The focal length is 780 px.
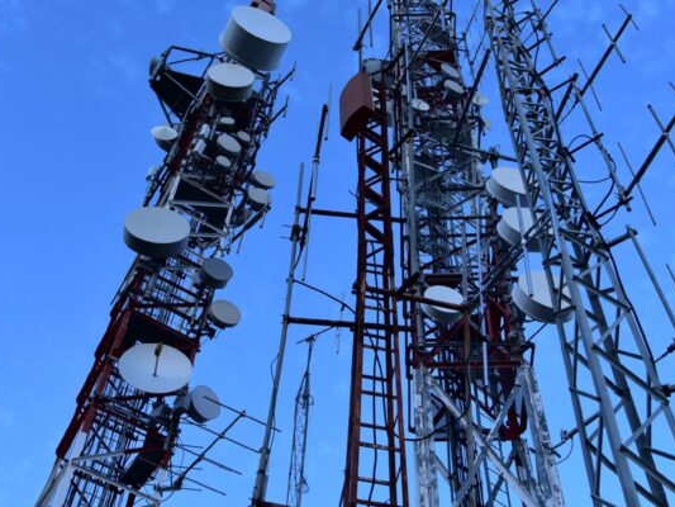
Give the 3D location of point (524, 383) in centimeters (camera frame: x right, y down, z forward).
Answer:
(338, 234, 1412)

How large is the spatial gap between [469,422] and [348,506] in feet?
6.46

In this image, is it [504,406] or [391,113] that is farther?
[391,113]

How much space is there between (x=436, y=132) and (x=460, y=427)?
26.5ft

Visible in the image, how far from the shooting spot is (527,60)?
1255 centimetres

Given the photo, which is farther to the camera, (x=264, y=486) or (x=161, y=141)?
(x=161, y=141)

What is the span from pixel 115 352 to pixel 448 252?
8.42 m

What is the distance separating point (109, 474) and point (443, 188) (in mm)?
10605

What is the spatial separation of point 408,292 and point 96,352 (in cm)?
980

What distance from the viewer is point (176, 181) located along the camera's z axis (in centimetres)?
2340

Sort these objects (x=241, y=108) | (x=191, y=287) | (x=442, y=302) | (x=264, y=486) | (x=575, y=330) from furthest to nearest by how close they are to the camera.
1. (x=241, y=108)
2. (x=191, y=287)
3. (x=442, y=302)
4. (x=264, y=486)
5. (x=575, y=330)

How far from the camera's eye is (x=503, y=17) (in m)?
13.3

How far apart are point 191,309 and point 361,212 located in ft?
27.8

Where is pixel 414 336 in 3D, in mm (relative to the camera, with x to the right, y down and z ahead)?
(1364, 1466, 13761)

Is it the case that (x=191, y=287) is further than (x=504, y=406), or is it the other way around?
(x=191, y=287)

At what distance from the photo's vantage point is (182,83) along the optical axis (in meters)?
28.0

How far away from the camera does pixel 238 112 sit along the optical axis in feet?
89.6

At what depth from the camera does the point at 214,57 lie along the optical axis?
27655 millimetres

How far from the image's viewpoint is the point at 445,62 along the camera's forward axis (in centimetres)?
2148

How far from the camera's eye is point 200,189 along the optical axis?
77.3ft

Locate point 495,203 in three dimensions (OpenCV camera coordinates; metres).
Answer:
(3.70, -1.17, 18.27)

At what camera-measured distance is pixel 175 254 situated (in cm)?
1964

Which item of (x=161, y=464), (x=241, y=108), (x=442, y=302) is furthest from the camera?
(x=241, y=108)
